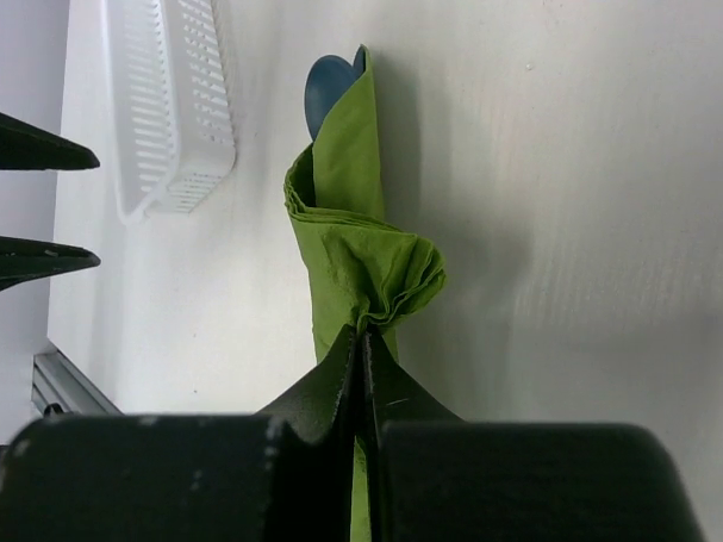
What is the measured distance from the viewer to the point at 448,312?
18.1 centimetres

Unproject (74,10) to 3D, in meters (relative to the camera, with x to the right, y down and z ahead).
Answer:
(-0.376, -0.342, 0.614)

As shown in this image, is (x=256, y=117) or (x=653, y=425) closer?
(x=653, y=425)

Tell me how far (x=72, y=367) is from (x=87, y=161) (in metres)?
0.472

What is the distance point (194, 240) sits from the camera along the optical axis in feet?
1.101

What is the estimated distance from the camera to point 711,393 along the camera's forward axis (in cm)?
12.0

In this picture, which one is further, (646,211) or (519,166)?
(519,166)

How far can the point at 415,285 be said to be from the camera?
14.1 centimetres

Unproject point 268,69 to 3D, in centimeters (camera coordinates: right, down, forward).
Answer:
(-5.5, -11.9, 27.7)

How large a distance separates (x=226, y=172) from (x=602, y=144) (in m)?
0.223

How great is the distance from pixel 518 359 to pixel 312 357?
112mm

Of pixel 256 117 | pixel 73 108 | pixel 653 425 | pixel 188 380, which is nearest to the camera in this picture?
pixel 653 425

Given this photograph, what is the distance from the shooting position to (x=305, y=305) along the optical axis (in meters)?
0.243

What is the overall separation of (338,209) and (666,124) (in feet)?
0.330

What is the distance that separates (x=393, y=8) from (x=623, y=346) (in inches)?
6.66

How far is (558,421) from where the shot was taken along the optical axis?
148mm

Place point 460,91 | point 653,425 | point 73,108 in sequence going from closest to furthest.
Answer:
1. point 653,425
2. point 460,91
3. point 73,108

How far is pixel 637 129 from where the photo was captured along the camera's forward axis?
13.6cm

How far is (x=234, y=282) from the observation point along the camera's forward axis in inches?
11.58

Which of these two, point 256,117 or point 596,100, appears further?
point 256,117

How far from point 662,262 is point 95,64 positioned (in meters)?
0.608

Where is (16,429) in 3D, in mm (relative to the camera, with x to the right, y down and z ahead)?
(-516, 237, 689)

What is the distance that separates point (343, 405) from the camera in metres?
0.084
